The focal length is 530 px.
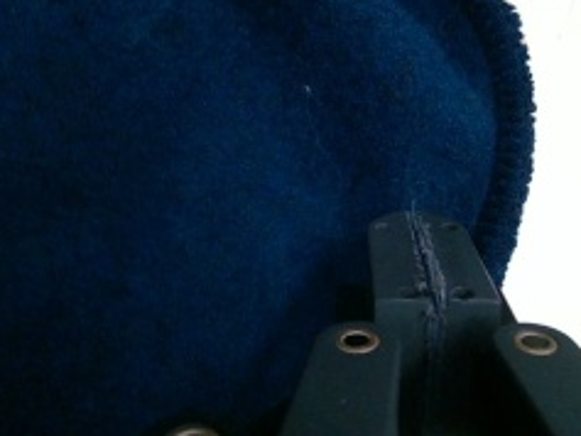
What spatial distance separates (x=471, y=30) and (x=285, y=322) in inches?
3.17

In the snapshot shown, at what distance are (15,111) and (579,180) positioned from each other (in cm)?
12.4

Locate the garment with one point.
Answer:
[150,150]

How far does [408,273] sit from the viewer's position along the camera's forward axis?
0.081m

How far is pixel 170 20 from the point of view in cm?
10.8

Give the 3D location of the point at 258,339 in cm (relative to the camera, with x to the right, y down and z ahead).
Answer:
(-0.5, 2.1, 9.4)

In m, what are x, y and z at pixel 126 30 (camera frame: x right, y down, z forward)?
(-0.030, -0.035, 0.105)

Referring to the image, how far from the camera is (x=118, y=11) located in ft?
0.345

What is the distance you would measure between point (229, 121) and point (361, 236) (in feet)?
0.108

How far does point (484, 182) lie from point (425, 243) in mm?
28

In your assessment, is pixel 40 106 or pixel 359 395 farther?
pixel 40 106

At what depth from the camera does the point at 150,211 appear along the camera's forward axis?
9.7 centimetres

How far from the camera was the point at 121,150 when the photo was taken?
0.100 m

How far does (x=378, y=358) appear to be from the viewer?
2.67 inches

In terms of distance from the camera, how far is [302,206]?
0.100 meters

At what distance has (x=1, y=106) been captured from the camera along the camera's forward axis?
99 mm

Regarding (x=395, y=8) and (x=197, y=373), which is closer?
(x=197, y=373)

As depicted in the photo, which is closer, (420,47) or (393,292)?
(393,292)
